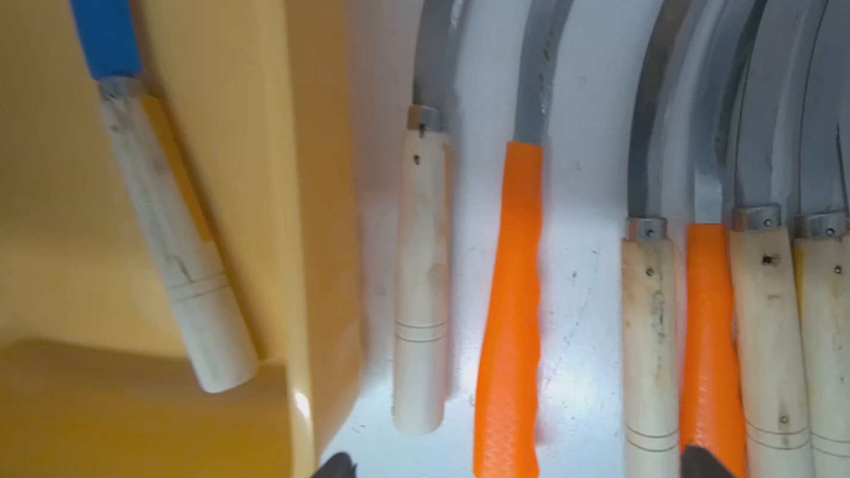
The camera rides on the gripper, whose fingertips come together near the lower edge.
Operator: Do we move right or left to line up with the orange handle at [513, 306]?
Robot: right
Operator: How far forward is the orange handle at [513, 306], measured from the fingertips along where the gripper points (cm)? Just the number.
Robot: 7.8
